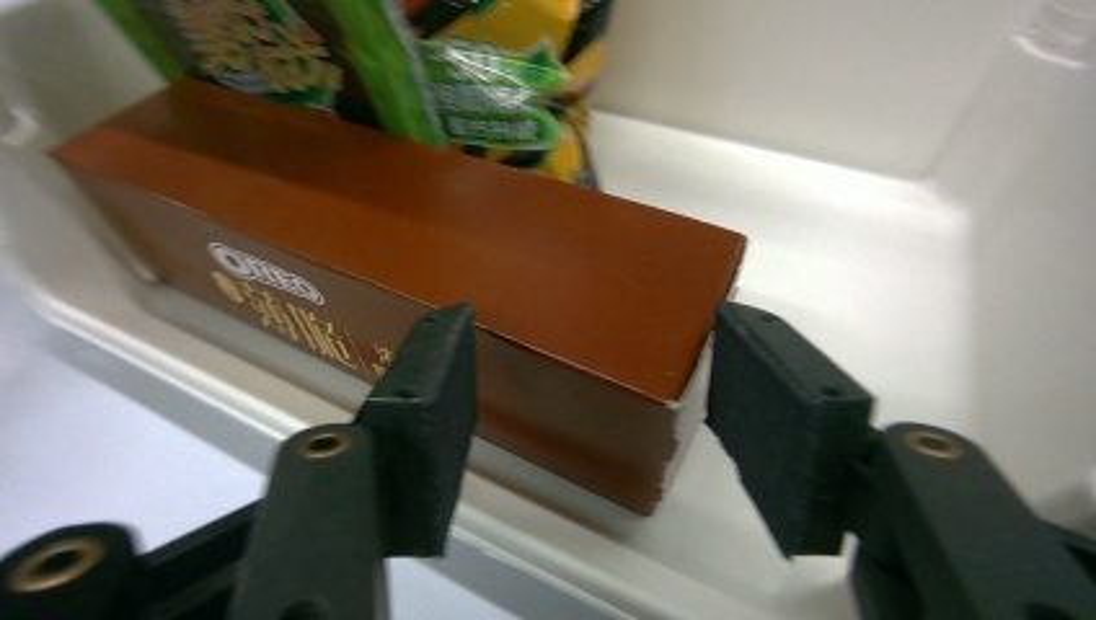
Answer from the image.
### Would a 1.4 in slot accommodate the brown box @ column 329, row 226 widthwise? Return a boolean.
false

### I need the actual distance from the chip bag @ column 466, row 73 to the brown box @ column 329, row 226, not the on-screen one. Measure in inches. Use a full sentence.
Taking depth into account, the chip bag @ column 466, row 73 and the brown box @ column 329, row 226 are 2.8 in apart.

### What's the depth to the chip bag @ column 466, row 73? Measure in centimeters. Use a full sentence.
Along the camera's viewing axis, the chip bag @ column 466, row 73 is 17.3 cm out.

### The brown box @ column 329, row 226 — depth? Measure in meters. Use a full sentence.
The brown box @ column 329, row 226 has a depth from the camera of 0.135 m.

